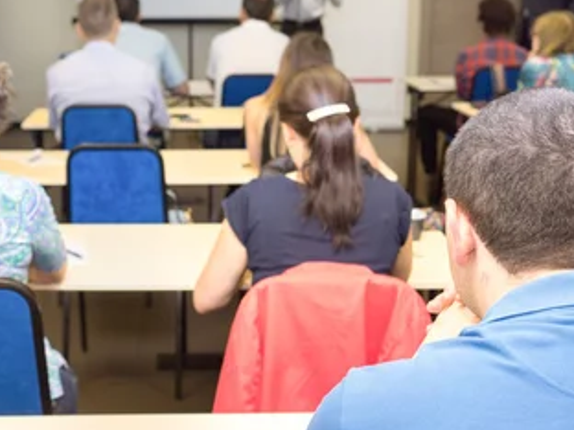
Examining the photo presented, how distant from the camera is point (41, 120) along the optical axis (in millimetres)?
5709

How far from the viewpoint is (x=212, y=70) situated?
680 cm

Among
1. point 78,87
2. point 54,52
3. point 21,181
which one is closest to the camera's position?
point 21,181

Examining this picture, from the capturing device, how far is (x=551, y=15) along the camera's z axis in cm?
566

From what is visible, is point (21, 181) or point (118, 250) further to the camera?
point (118, 250)

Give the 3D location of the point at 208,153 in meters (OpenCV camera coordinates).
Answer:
(-0.35, -0.27, 4.96)

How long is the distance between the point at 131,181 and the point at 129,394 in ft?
2.58

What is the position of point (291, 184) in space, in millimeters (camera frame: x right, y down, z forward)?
(10, -73, 2683)

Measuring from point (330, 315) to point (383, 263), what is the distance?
2.02 ft

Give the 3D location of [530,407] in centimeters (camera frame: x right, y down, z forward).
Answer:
(22, 18, 105)

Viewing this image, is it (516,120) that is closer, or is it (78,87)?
(516,120)

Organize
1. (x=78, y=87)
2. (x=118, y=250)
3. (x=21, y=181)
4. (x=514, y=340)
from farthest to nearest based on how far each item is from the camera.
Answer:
(x=78, y=87), (x=118, y=250), (x=21, y=181), (x=514, y=340)

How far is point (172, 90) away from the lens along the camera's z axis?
6.67m

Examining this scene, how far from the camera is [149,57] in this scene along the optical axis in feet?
21.0

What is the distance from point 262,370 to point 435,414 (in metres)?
1.16

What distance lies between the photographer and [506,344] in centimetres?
110

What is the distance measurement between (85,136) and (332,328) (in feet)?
10.2

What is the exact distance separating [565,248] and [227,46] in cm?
555

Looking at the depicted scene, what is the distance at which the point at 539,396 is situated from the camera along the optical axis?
106 centimetres

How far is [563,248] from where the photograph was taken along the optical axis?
1.21 m

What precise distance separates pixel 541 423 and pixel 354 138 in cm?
167

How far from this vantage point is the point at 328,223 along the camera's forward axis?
8.68 feet
